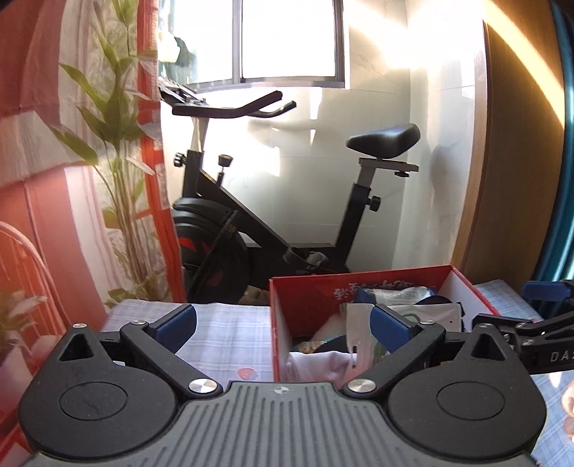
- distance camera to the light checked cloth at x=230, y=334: 440 millimeters
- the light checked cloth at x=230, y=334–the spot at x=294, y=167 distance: 841 millimeters
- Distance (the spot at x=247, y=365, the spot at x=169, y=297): 563 millimeters
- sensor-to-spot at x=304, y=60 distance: 1087 millimeters
